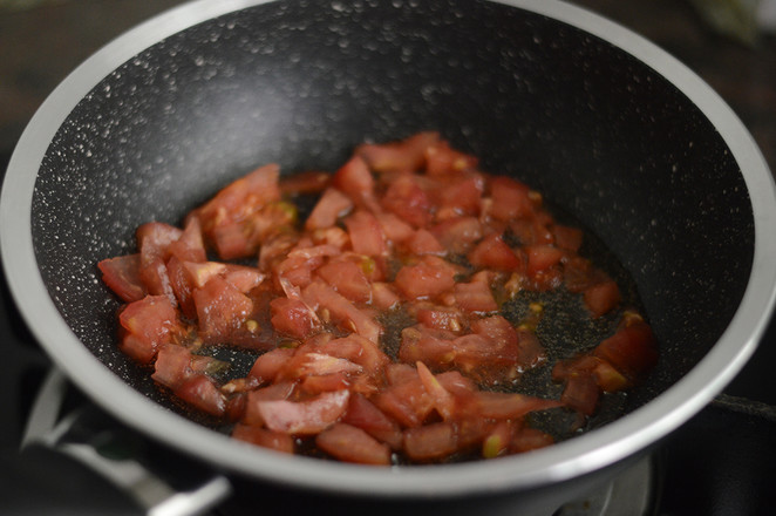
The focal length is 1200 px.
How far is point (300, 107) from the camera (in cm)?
46.5
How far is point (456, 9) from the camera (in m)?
0.445
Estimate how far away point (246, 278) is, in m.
0.413
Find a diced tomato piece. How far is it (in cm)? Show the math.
Position in the image: (304, 413)
Edges: (264, 419), (347, 406)
Size in pixels = √((347 - 264)² + (419 - 406)²) = 84 px
Physical size ≈ 2.5 cm
Depth = focal length · physical size / size in pixels = 1200 · 2.5 / 84 = 35.7 cm
